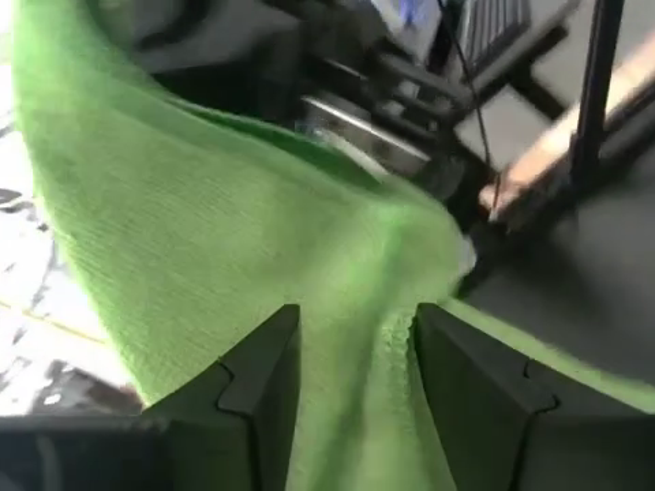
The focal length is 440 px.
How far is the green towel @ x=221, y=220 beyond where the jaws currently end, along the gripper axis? Close to 2.2 cm.
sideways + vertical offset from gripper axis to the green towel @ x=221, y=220 Go 3.8 cm to the left and 2.1 cm up.
